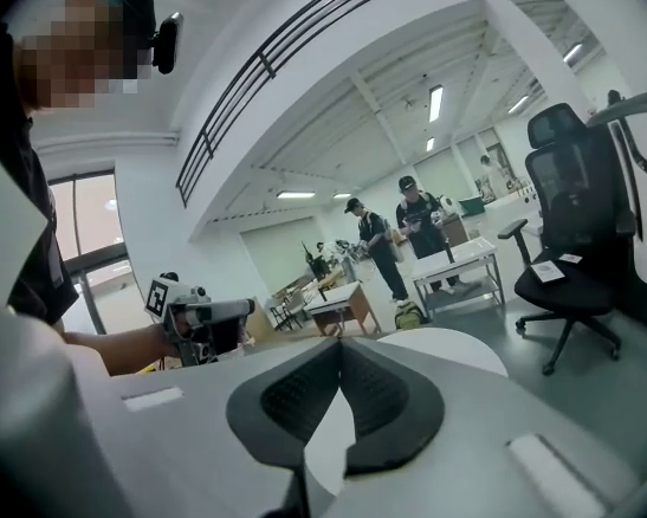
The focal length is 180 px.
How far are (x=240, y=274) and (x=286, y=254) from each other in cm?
159.9

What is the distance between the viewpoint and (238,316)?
0.270m

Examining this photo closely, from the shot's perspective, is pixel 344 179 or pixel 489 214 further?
pixel 344 179

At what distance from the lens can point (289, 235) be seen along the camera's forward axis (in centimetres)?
558.4

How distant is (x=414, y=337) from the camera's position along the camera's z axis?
519 mm

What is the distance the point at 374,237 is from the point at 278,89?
2123mm

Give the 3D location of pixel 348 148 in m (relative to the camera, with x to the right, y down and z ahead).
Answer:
(0.472, -2.232, 3.180)

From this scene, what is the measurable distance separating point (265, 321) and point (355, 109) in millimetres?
4469

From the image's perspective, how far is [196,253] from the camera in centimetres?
341.6

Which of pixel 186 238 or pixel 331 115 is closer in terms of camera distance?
pixel 331 115

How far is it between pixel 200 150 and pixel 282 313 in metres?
3.683

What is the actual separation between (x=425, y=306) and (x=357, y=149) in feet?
11.234

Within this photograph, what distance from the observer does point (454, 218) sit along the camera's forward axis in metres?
2.776

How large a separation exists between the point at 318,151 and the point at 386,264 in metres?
2.309

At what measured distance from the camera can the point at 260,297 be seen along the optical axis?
4.269 m

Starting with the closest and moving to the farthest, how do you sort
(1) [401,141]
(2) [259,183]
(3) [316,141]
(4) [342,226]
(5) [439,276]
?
(5) [439,276] → (3) [316,141] → (2) [259,183] → (1) [401,141] → (4) [342,226]

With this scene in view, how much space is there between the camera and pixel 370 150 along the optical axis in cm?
365.8

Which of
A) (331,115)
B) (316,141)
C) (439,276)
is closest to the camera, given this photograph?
(439,276)

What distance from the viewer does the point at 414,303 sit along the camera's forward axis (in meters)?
1.762

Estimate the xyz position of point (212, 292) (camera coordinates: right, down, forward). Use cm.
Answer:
(-232.3, 72.4, 344.9)

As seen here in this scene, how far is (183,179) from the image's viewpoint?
3.020 m

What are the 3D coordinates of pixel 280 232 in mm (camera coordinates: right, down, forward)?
(-1310, -802, 5373)

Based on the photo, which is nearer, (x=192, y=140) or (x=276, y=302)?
(x=192, y=140)
